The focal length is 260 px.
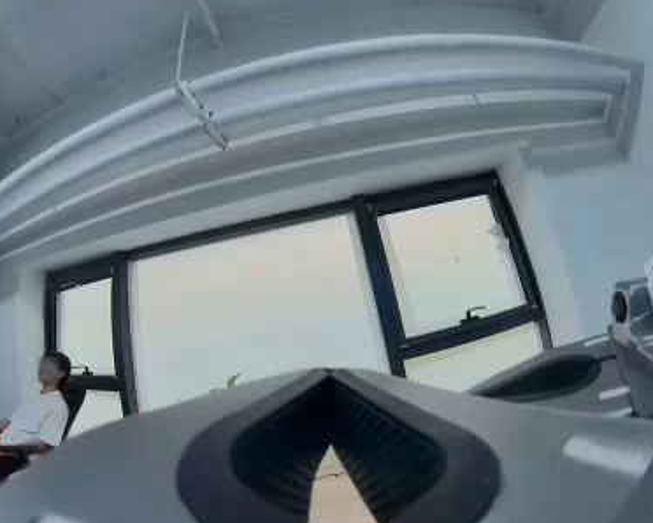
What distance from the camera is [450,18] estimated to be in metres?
1.323

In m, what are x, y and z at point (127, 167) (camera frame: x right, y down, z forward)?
(-0.980, -0.445, 1.062)

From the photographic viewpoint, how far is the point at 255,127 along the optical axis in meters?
1.045

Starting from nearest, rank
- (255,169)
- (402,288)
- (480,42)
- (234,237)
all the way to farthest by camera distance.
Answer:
(480,42) < (255,169) < (402,288) < (234,237)

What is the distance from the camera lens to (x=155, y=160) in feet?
3.528

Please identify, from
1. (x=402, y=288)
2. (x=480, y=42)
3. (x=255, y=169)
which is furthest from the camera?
(x=402, y=288)

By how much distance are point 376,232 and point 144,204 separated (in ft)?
4.364

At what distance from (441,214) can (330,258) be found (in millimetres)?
703

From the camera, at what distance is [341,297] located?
57.31 inches

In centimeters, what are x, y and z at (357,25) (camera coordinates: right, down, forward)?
(20.4, -153.3, 133.2)

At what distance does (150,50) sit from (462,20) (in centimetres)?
229.7

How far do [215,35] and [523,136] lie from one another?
2039mm

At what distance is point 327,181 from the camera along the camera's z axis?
1247mm

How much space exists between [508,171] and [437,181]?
423 millimetres

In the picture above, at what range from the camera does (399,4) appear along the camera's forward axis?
4.490 feet

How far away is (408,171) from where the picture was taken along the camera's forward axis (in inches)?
50.70

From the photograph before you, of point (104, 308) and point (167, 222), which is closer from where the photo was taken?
point (167, 222)

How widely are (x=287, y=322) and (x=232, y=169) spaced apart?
881mm

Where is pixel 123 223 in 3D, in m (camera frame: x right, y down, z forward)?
(-1.182, -0.201, 1.305)

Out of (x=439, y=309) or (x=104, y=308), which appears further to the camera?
(x=104, y=308)

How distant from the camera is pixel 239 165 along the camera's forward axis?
4.211ft

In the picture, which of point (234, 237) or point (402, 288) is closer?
point (402, 288)

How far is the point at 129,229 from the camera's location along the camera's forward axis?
1.293 m
